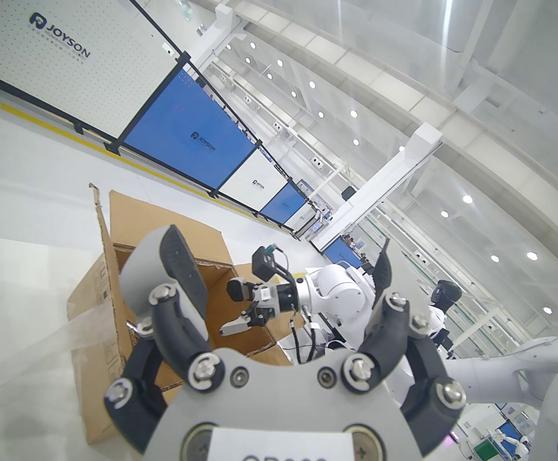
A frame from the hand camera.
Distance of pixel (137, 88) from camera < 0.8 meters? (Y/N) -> N
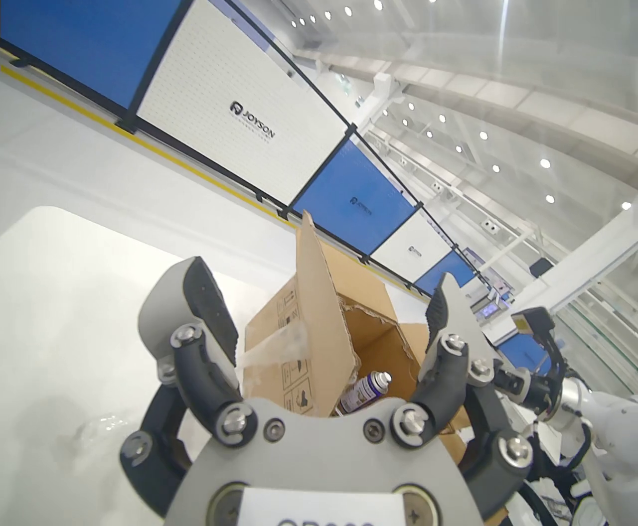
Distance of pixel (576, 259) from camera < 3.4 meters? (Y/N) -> N
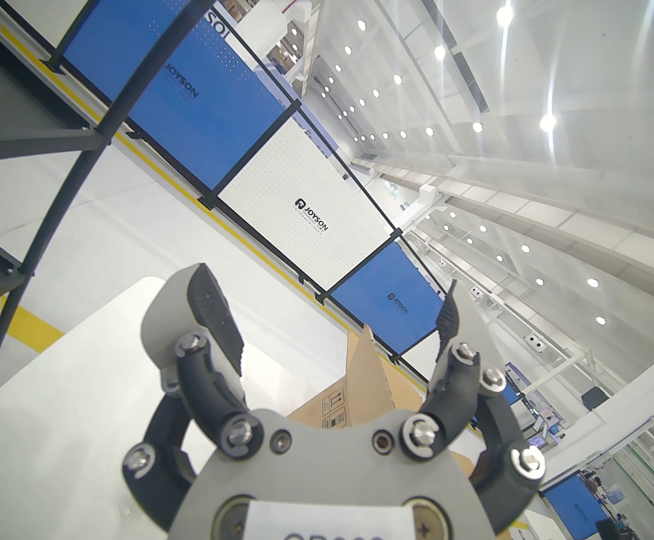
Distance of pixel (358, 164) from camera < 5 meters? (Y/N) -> N
